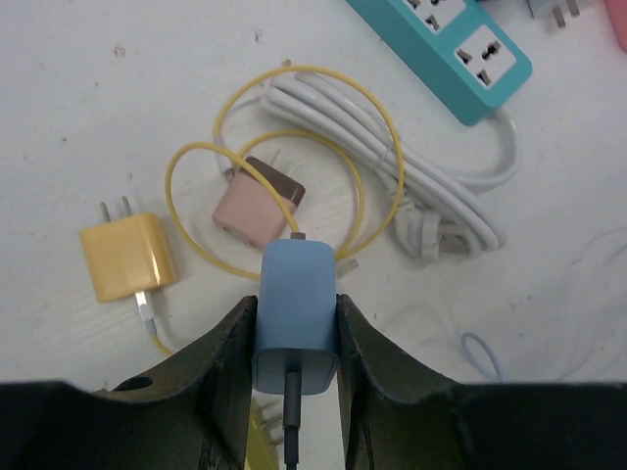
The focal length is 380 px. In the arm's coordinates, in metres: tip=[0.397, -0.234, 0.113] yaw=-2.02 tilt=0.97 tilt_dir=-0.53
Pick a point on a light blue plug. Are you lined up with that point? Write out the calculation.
Light blue plug: pixel (297, 323)
Where the gripper would land if it went straight down: (298, 301)
Gap right in the picture ≈ -0.002 m
Gap up in the picture ≈ -0.005 m
Picture right, in the arm's axes = (cos(yaw), sin(yaw)) = (cos(-2.02), sin(-2.02)) = (-0.434, -0.901)
Picture up, in the arm's axes = (-sin(yaw), cos(yaw)) = (0.901, -0.434)
Move = gap right × picture right + gap up × picture up = -0.002 × (-0.434, -0.901) + (-0.005) × (0.901, -0.434) = (-0.004, 0.004) m
Goal = tip + move = (0.397, -0.234) + (-0.004, 0.004) = (0.393, -0.230) m
Distance to move = √((-0.004)² + 0.004²) = 0.006 m
Lined up (within 0.02 m)? 0.006 < 0.02, so yes
